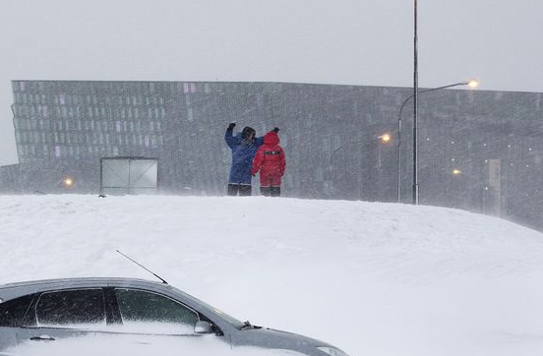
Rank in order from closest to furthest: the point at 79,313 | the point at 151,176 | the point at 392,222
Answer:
the point at 79,313 → the point at 392,222 → the point at 151,176

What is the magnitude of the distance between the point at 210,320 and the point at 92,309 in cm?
93

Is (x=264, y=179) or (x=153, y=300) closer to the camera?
(x=153, y=300)

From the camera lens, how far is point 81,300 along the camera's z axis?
690cm

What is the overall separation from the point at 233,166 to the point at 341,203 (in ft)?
8.94

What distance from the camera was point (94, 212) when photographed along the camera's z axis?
55.5 ft

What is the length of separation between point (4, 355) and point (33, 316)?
14.7 inches

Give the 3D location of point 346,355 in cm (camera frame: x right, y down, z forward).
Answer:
(63, 148, 729)

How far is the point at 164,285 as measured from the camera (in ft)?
23.4

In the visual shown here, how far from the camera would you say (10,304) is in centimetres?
682

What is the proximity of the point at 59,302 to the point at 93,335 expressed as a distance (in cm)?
40

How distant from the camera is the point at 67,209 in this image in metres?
17.1

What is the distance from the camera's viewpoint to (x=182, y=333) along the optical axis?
271 inches

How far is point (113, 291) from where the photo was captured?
698cm

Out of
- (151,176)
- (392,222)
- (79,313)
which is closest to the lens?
(79,313)

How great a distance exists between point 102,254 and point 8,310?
7571 mm

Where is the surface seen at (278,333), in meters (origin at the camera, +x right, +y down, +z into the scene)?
(0.06, 1.27, 7.12)

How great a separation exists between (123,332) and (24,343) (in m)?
0.76

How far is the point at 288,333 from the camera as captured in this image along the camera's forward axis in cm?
723

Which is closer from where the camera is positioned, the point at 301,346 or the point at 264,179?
the point at 301,346

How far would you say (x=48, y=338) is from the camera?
22.1 ft

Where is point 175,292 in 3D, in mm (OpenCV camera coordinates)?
(-777, 928, 7037)

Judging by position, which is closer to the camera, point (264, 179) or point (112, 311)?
point (112, 311)
